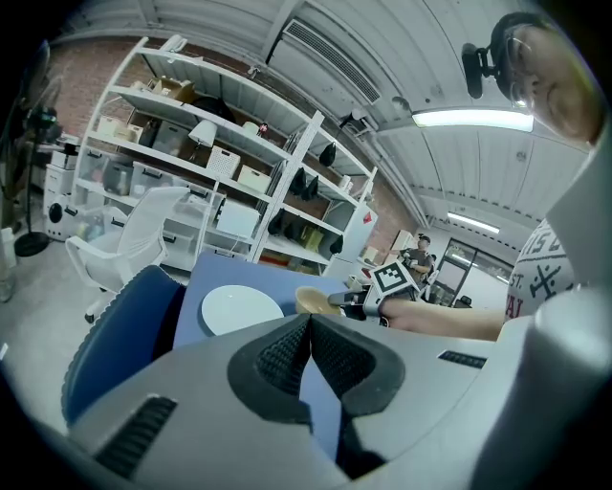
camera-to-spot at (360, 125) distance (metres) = 1.81
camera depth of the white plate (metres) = 0.24
